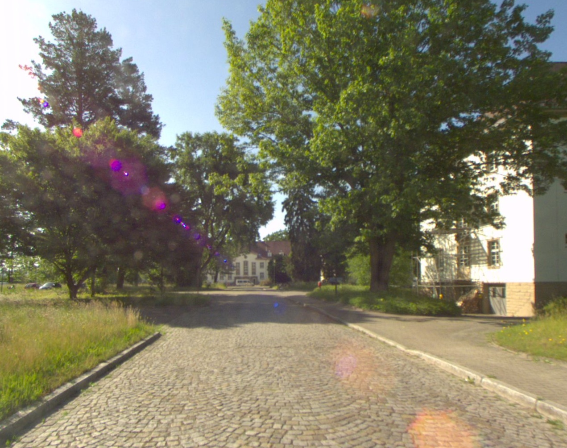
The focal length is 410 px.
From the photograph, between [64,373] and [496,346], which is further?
[496,346]

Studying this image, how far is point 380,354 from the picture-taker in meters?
9.21

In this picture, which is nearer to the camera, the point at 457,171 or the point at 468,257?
the point at 457,171

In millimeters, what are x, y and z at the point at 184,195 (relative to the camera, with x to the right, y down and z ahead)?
(-6452, -1746, 25977)

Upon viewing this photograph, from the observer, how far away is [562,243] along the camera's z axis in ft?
91.2

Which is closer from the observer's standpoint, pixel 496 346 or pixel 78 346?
pixel 78 346

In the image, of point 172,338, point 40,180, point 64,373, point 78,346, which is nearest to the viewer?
point 64,373

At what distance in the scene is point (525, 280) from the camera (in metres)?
28.4

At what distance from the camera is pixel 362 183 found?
75.7 ft

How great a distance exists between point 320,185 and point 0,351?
18.4 meters

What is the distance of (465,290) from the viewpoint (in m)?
36.2

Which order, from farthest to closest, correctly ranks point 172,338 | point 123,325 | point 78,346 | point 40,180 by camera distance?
point 40,180, point 172,338, point 123,325, point 78,346

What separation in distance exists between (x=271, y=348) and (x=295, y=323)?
5.36 m

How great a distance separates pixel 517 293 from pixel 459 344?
2203cm

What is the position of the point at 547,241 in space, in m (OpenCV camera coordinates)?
(16.61, 1.26, 27.75)

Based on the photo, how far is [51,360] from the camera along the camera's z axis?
635 cm

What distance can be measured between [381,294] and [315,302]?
5.26m

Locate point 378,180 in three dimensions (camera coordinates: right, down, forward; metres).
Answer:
(4.21, -1.87, 19.53)

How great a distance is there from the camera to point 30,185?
19.9 meters

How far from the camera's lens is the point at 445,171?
68.8 feet

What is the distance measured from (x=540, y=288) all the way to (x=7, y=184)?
1274 inches

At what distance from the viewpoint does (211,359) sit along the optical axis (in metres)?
8.07

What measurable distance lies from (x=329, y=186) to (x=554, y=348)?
18833 millimetres
